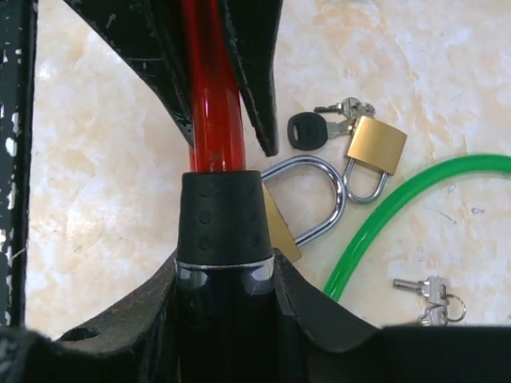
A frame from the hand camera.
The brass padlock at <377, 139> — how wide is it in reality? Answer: Roughly 0.037 m
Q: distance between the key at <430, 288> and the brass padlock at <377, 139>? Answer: Roughly 0.110 m
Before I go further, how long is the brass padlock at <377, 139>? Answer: Roughly 0.057 m
